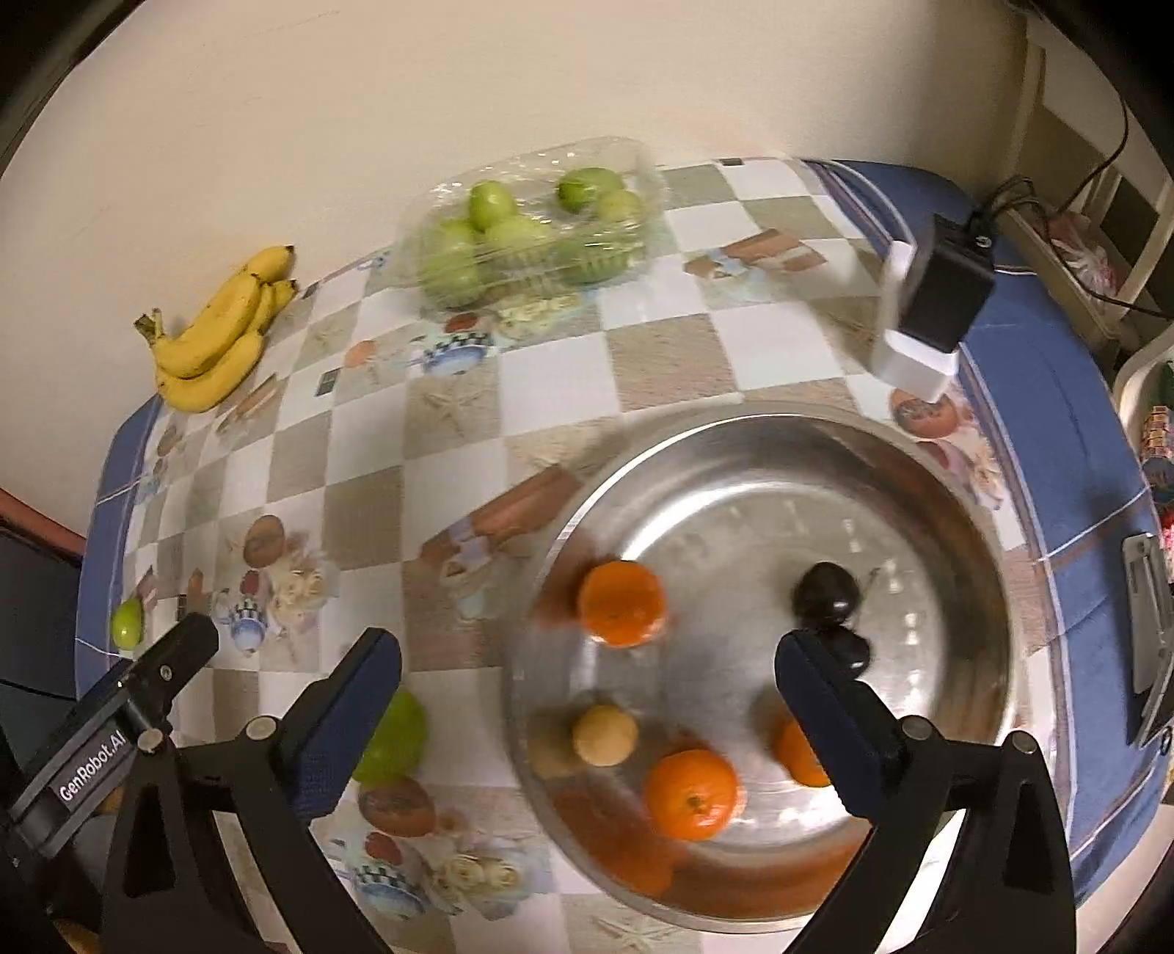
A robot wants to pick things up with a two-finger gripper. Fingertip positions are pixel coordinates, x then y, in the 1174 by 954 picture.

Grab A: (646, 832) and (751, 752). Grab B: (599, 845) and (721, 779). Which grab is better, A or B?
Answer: A

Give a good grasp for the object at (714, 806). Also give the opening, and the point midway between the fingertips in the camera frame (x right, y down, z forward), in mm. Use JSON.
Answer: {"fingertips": [[621, 795], [760, 776]], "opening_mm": 61, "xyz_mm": [46, 123, 163]}

